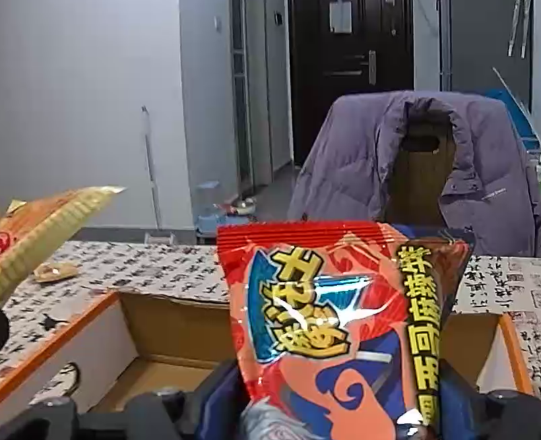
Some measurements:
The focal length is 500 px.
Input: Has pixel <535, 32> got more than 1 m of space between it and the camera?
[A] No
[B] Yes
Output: [B]
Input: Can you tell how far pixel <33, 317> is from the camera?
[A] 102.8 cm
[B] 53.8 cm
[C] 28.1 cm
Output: [B]
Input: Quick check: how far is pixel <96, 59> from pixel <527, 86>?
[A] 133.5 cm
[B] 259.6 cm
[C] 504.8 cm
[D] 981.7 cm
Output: [B]
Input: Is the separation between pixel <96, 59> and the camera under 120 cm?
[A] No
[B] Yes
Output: [A]
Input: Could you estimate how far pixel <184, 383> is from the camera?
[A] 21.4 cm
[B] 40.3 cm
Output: [B]
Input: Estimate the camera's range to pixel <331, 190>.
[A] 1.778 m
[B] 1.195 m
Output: [B]
